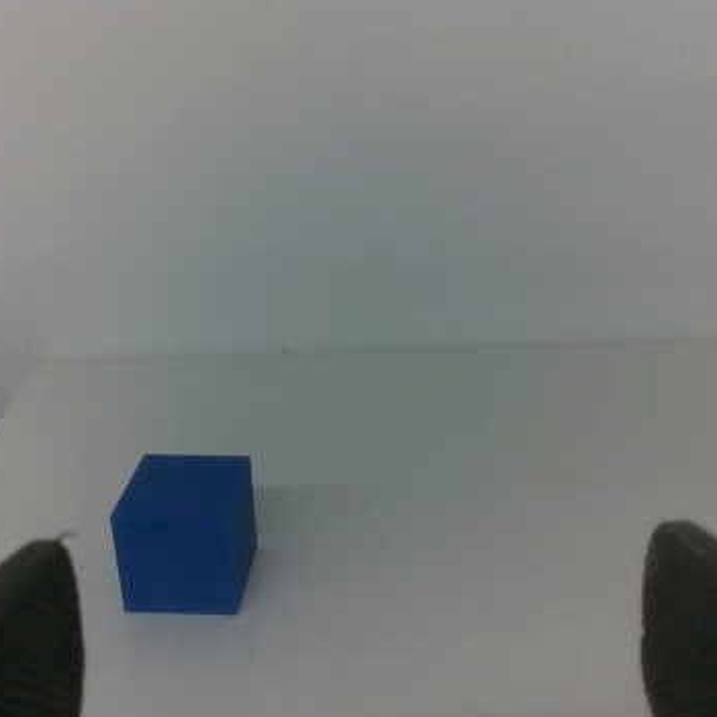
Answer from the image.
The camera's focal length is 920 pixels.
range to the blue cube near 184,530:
15 inches
